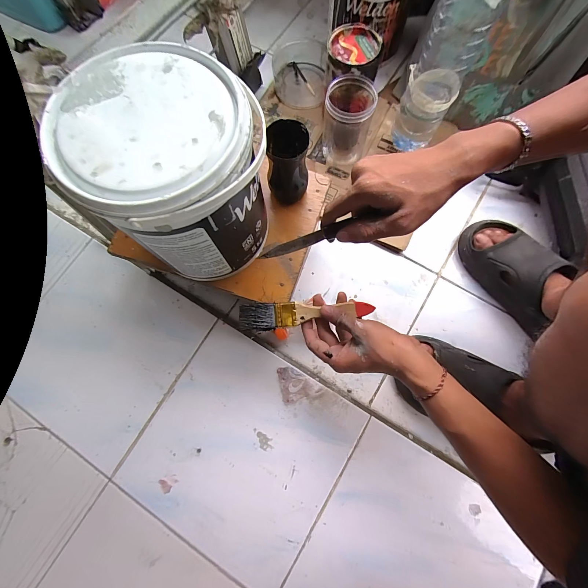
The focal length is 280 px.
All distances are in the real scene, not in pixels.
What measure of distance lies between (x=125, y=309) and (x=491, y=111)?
79.3 centimetres

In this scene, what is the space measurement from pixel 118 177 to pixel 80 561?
53.9 cm

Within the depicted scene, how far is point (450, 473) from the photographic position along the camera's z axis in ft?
1.363

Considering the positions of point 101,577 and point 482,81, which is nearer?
point 101,577

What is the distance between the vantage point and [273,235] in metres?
0.413

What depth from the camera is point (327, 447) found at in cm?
43.5

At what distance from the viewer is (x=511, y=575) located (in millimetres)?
389

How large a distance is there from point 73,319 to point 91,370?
0.097 m

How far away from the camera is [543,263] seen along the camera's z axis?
0.445 metres

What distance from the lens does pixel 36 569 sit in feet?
1.292

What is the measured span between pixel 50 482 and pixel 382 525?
51.0 centimetres

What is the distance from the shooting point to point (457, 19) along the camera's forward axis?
1.369 feet

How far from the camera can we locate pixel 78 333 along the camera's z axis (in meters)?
0.481

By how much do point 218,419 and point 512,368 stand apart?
491mm

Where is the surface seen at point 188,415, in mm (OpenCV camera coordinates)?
(-171, 197, 447)

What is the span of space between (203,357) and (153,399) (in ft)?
0.337

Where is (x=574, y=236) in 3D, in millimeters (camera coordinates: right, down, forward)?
(479, -98, 470)

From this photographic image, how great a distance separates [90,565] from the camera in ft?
1.306

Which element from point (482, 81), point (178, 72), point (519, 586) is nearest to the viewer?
point (178, 72)

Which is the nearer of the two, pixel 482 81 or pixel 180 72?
pixel 180 72

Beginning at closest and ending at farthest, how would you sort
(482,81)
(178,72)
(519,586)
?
(178,72), (519,586), (482,81)

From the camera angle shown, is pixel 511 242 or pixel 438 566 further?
pixel 511 242

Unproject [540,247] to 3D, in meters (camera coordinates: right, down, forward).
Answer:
(0.425, -0.080, 0.475)
